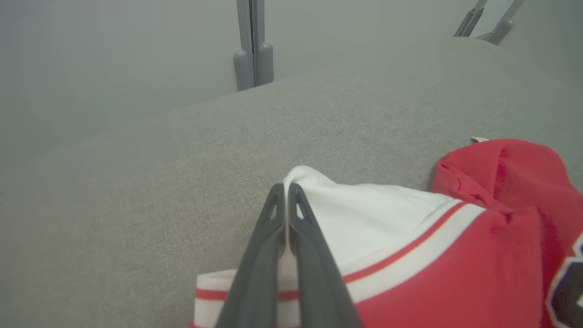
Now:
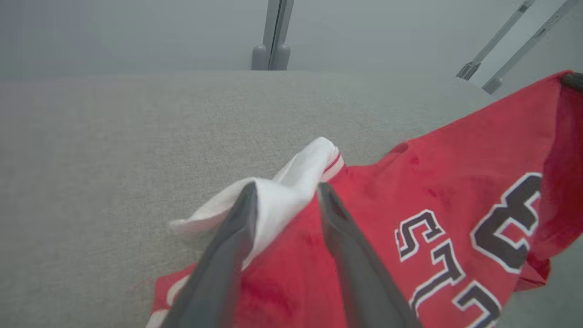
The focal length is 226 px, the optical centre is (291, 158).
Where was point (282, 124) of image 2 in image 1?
[272, 166]
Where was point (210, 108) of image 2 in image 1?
[187, 166]
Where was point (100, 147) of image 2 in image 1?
[72, 253]
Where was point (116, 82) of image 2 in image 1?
[81, 158]
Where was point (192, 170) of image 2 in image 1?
[176, 261]
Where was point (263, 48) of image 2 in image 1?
[244, 54]
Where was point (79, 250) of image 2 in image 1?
out of view
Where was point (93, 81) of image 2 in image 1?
[57, 162]
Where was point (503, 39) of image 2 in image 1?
out of view
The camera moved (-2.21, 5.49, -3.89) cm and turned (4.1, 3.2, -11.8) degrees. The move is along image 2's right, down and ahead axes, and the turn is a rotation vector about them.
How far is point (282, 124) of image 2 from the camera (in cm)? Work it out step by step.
Match in image 1: (272, 166)
Lens distortion: small
Corrected for the turn = (272, 166) rotated by (-4.1, -3.2, 11.8) degrees = (256, 177)
Disparity in y = 177 - 124 = 53 px
Pixels from centre = 177 - 158 = 19 px
Depth = (focal length * move down - pixels from centre * move ahead) / disparity = (226 * 5.49 - 19 * (-3.89)) / 53 = (1240.74 - (-73.91)) / 53 = 1314.65 / 53 = 24.8 cm
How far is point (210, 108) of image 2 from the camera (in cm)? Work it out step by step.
Match in image 1: (187, 166)
Lens distortion: small
Corrected for the turn = (187, 166) rotated by (-4.1, -3.2, 11.8) degrees = (170, 159)
Disparity in y = 159 - 108 = 51 px
Pixels from centre = 159 - 158 = 1 px
Depth = (focal length * move down - pixels from centre * move ahead) / disparity = (226 * 5.49 - 1 * (-3.89)) / 51 = (1240.74 - (-3.89)) / 51 = 1244.63 / 51 = 24.4 cm
